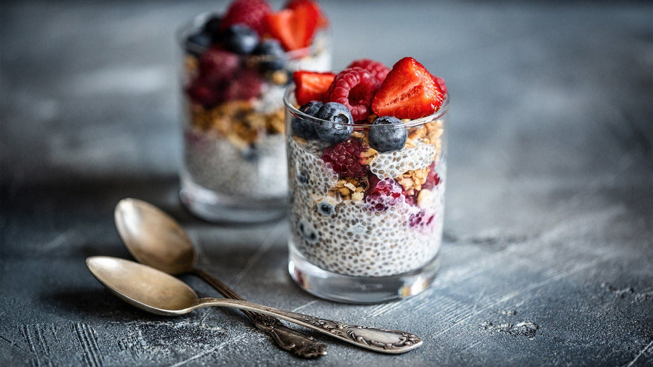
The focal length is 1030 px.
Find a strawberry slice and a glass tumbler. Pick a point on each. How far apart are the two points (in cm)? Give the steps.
Strawberry slice: pixel (407, 92), depth: about 40.0 cm
Glass tumbler: pixel (366, 209), depth: about 40.7 cm
Gap across the image: about 4.8 cm
Depth gap = 40.7 - 40.0 = 0.7 cm
Distance = sqrt(gap across the image^2 + depth gap^2) = sqrt(4.8^2 + 0.7^2) = 4.9 cm
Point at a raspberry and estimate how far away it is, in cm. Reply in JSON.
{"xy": [353, 92], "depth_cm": 41.3}
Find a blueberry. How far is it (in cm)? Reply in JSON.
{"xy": [334, 123], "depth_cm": 39.5}
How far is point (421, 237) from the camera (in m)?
0.422
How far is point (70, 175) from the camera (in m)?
0.534
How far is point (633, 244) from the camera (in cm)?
46.7
